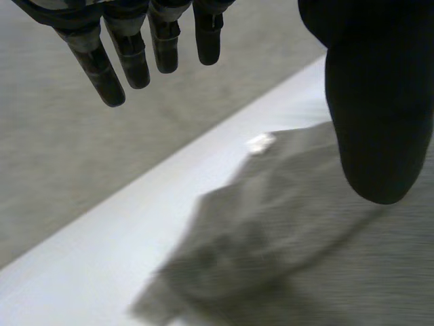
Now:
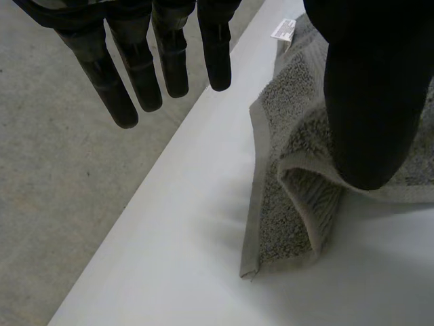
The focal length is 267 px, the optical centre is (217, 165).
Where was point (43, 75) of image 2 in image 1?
[85, 79]
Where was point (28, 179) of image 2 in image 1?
[41, 152]
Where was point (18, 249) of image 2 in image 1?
[13, 200]
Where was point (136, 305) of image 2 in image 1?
[72, 290]
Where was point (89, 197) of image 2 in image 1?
[81, 182]
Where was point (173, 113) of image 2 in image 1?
[175, 141]
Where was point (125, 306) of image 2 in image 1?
[66, 286]
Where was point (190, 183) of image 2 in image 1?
[149, 218]
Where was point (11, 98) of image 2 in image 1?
[54, 88]
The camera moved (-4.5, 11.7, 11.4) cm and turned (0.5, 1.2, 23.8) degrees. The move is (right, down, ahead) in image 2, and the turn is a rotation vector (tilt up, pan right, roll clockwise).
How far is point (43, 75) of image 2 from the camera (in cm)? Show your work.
Same point in image 1: (85, 79)
Lens distortion: small
Corrected for the turn = (85, 79) rotated by (-0.5, -1.2, -23.8) degrees = (55, 143)
Shift in y = 143 − 75 = 68 px
Pixels from centre = 143 − 165 = -22 px
Depth = (focal length × move down − pixels from centre × move ahead) / shift = (267 × 11.7 − (-22) × 11.4) / 68 = (3123.9 − (-250.8)) / 68 = 3374.7 / 68 = 49.6 cm
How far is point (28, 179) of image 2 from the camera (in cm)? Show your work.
Same point in image 1: (41, 152)
Lens distortion: small
Corrected for the turn = (41, 152) rotated by (-0.5, -1.2, -23.8) degrees = (43, 228)
Shift in y = 228 − 179 = 49 px
Pixels from centre = 228 − 165 = 63 px
Depth = (focal length × move down − pixels from centre × move ahead) / shift = (267 × 11.7 − 63 × 11.4) / 49 = (3123.9 − 718.2) / 49 = 2405.7 / 49 = 49.1 cm
